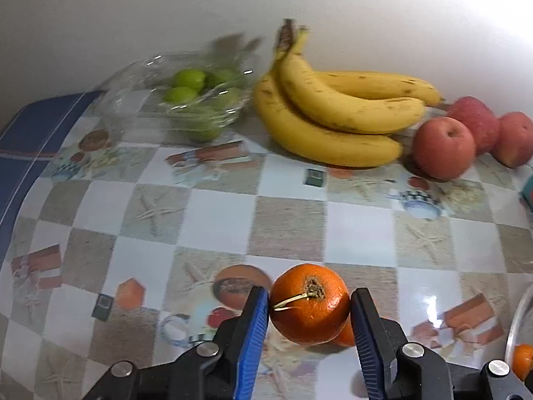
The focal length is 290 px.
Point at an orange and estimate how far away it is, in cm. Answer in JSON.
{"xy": [311, 301], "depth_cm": 11.4}
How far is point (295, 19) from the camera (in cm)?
30.9
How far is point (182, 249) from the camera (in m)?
0.247
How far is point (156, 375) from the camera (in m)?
0.070
